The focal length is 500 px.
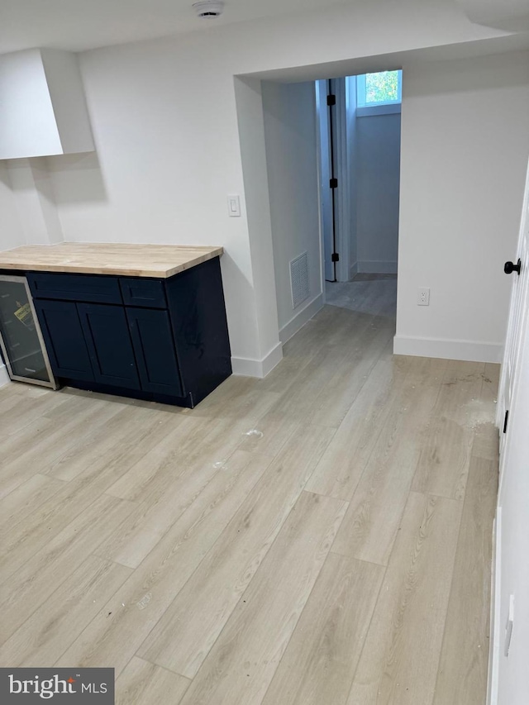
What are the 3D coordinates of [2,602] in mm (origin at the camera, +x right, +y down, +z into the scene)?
(-951, 910, 1813)

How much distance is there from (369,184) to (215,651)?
4.73 meters

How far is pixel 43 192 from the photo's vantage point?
11.3 feet

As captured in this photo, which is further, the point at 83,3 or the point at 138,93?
the point at 138,93

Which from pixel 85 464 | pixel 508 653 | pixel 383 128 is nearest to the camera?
pixel 508 653

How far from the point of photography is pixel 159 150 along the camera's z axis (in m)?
3.04

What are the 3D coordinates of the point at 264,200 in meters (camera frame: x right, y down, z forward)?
(0.00, -0.97, 3.19)

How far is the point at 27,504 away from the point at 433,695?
1831 millimetres

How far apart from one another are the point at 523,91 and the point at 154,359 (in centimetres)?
249

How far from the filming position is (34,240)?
357cm

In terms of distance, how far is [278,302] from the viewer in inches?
148

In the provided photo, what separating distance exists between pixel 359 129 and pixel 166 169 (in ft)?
9.22

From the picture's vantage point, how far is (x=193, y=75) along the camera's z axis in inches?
110

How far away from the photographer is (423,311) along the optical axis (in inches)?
131

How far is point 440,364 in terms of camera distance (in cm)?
329

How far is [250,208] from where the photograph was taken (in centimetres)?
301

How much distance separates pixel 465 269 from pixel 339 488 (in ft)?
5.56

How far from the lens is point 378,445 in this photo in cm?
251

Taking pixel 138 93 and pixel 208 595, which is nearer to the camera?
pixel 208 595

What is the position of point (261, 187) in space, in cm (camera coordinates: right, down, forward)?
(-2, -104, 313)

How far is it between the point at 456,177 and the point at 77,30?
7.21 ft

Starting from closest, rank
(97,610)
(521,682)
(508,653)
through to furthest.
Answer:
(521,682)
(508,653)
(97,610)

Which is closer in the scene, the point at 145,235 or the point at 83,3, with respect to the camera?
the point at 83,3
